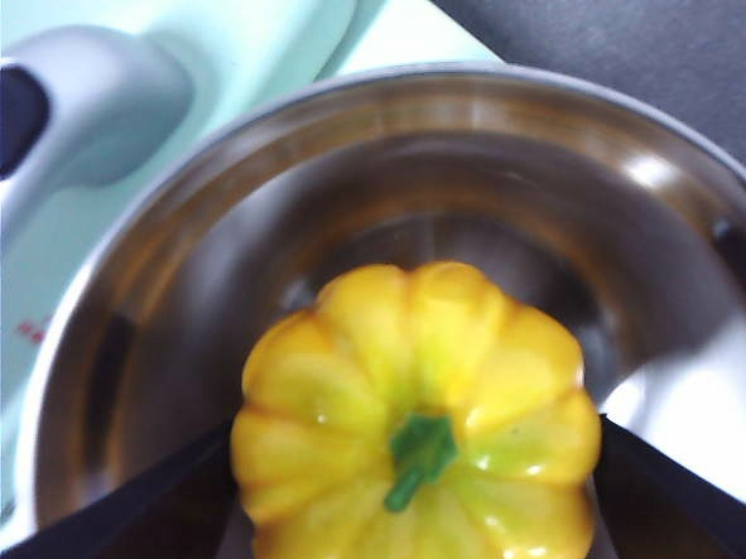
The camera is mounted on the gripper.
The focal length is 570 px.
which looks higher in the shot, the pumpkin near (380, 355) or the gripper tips the pumpkin near (380, 355)
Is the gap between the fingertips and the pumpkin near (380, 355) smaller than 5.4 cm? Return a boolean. true
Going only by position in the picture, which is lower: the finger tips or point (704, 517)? point (704, 517)
